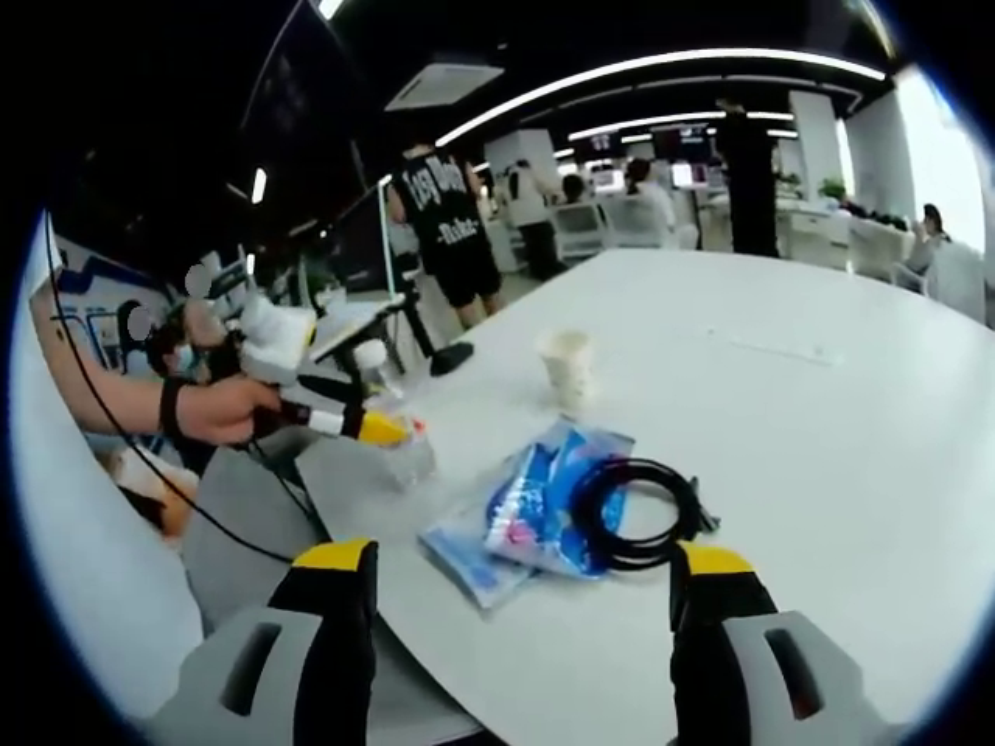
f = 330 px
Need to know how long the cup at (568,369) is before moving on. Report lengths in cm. 9.8 cm.
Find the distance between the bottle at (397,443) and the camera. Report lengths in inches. 12.3 in.
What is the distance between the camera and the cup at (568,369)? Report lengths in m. 0.387 m.
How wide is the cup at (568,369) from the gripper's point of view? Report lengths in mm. 54 mm.
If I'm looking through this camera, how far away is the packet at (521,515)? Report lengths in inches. 11.0 in.
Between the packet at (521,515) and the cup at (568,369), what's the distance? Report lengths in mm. 183 mm.
